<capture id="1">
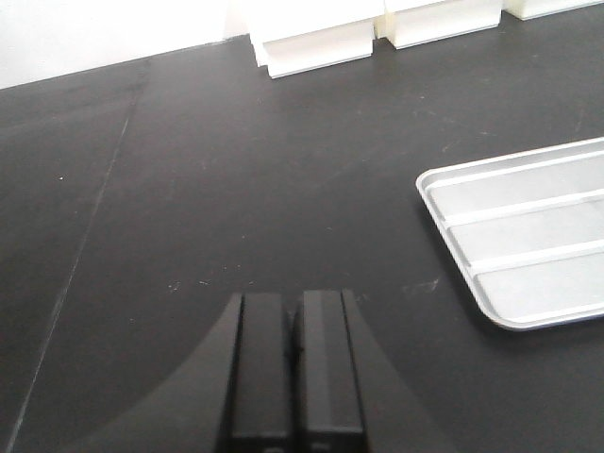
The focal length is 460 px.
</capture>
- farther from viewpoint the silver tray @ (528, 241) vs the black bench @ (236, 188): black bench
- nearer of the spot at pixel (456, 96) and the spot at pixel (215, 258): spot at pixel (215, 258)
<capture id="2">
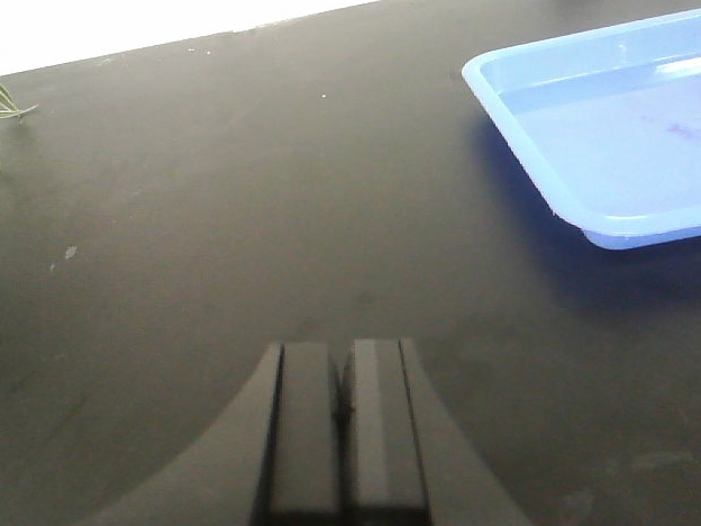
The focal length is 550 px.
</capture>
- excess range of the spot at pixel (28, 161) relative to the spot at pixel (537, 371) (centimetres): 28.3
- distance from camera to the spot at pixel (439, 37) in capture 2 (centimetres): 60.1
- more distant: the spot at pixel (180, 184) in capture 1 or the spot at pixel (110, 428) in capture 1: spot at pixel (180, 184) in capture 1
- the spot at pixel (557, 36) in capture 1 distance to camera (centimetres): 51.9
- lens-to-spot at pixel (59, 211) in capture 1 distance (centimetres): 42.4
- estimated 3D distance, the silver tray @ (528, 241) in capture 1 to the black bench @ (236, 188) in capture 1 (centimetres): 22.6
